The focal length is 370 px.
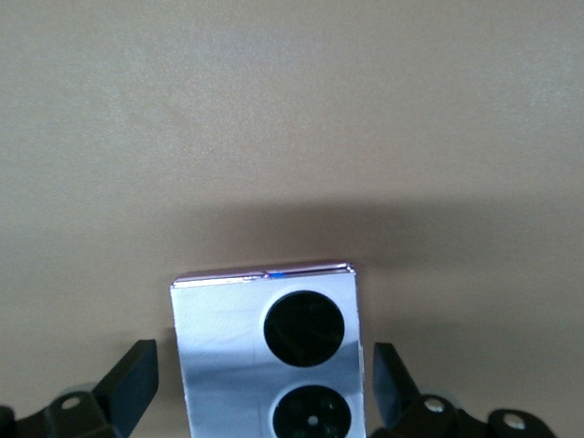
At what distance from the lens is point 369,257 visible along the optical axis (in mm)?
159

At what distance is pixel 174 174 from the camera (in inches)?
6.05

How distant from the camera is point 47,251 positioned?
157 mm

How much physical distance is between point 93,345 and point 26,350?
0.03 metres

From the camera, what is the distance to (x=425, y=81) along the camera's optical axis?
5.91 inches

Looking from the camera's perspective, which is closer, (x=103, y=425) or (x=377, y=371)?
(x=103, y=425)

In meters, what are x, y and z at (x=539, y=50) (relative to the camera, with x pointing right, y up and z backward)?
(0.102, 0.069, -0.149)

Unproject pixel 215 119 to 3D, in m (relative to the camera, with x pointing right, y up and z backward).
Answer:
(-0.031, 0.041, -0.151)

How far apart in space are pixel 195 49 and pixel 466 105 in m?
0.11

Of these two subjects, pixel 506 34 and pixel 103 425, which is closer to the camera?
pixel 103 425

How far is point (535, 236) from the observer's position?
159 millimetres

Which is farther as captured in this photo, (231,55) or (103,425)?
(231,55)

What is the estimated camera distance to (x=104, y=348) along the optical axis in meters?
0.16

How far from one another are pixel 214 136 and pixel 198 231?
1.59 inches

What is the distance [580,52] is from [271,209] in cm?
14.3

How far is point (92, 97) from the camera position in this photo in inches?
5.87

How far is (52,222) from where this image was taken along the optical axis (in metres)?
0.15
